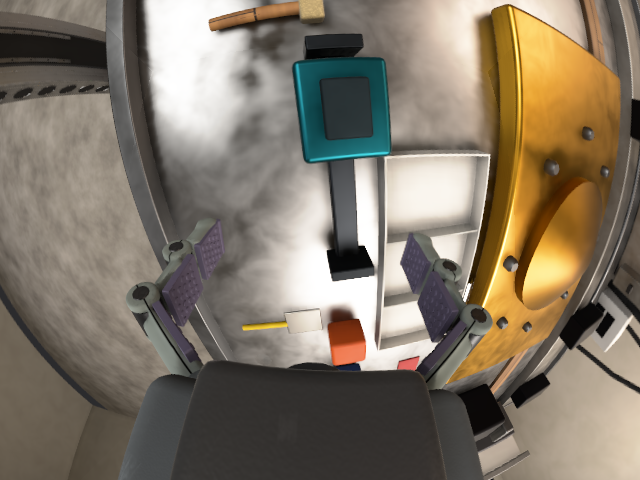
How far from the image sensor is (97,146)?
3.013 feet

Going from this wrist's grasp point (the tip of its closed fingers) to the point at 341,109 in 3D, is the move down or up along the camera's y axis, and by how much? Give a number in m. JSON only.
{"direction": "up", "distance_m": 0.103}

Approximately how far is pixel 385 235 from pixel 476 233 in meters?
0.147

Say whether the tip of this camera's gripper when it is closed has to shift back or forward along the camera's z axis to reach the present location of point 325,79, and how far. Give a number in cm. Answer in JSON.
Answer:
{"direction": "forward", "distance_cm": 2.4}

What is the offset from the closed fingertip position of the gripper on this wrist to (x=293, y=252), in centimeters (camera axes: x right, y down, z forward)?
(-3.1, 1.6, 18.4)

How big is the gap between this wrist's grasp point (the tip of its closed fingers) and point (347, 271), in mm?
150

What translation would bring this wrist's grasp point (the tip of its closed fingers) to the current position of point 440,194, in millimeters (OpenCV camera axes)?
(163, -61, 159)

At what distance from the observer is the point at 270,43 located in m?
0.202

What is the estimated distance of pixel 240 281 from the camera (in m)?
0.340

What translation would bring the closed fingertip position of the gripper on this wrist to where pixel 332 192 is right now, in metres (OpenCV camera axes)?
(0.017, -0.053, 0.128)

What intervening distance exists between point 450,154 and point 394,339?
0.330m

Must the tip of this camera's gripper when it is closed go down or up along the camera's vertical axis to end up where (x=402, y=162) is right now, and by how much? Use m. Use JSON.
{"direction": "up", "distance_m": 0.093}

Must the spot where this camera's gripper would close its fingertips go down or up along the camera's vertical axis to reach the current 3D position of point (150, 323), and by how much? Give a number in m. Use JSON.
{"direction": "down", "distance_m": 0.030}

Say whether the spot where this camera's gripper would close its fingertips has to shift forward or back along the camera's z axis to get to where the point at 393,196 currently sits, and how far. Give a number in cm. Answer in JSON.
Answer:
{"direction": "forward", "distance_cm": 15.6}

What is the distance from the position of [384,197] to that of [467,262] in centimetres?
19.1

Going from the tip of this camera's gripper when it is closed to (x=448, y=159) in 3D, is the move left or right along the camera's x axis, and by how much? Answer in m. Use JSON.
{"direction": "right", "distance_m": 0.167}

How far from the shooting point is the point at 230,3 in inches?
6.71

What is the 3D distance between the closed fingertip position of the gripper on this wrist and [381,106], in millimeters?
133

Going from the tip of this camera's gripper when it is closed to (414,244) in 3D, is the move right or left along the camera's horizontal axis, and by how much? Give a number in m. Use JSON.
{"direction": "right", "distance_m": 0.054}

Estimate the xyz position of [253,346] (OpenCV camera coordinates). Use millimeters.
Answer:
(-120, 193, 411)
